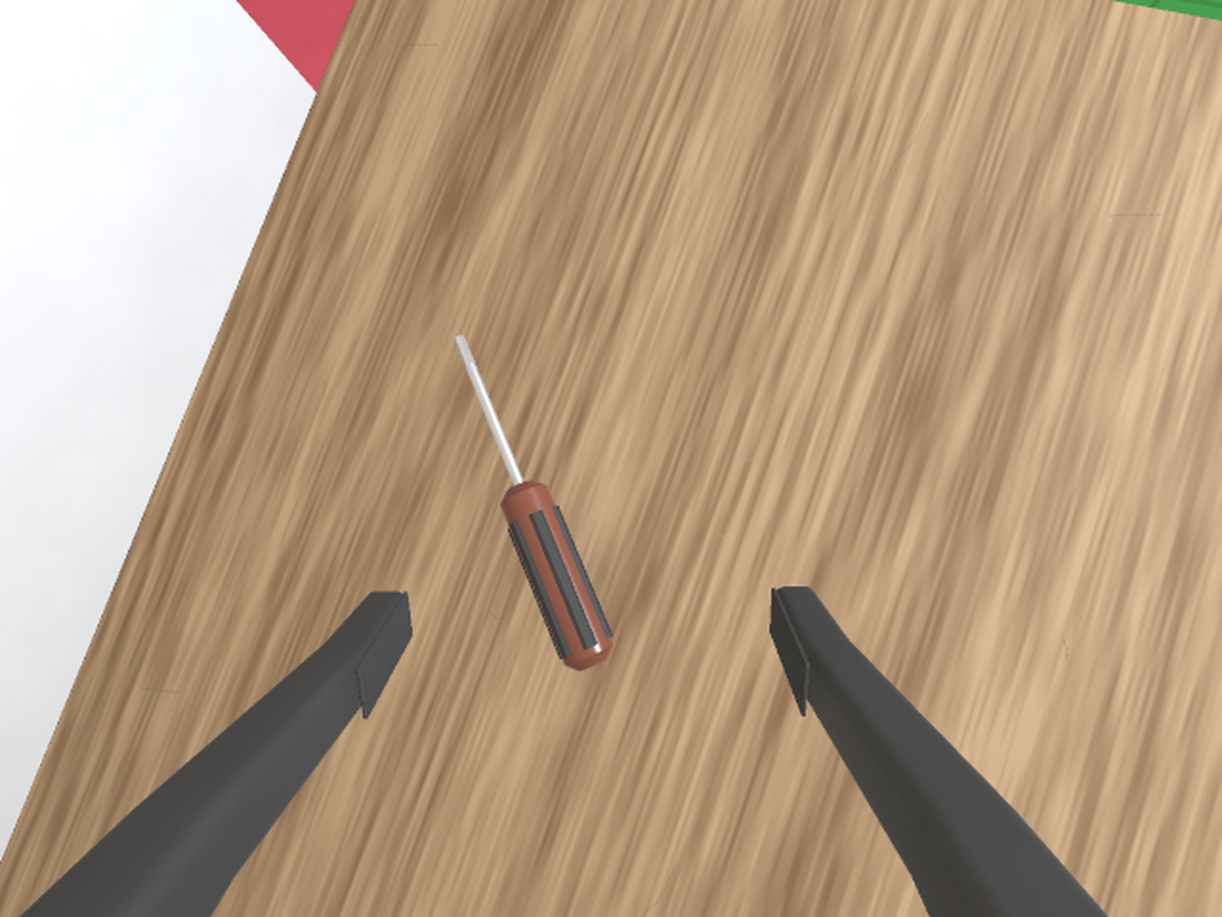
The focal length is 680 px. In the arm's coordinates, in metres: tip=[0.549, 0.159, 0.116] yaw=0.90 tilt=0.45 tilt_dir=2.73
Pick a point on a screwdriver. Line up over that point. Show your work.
Screwdriver: at (547, 553)
Going straight down, the gripper lands at: (613, 599)
Offset right in the image: about -0.016 m
Offset up in the image: about 0.014 m
Image right, in the arm's axes = (cos(yaw), sin(yaw)) = (cos(0.90), sin(0.90)) = (0.622, 0.783)
Image up, in the arm's axes = (-sin(yaw), cos(yaw)) = (-0.783, 0.622)
Move = offset right * image right + offset up * image up = -0.016 * (0.622, 0.783) + 0.014 * (-0.783, 0.622) = (-0.021, -0.004) m
Goal = tip + move = (0.549, 0.159) + (-0.021, -0.004) = (0.528, 0.155) m
Distance to move = sqrt((-0.021)^2 + (-0.004)^2) = 0.021 m
Lined up before moving (within 0.02 m)? 0.021 >= 0.02, so no
